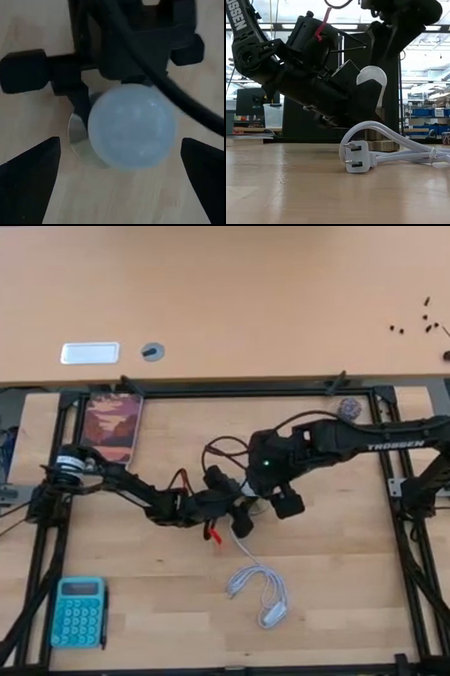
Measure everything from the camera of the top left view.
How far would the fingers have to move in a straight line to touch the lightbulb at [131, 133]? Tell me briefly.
My estimate: 0.030 metres.

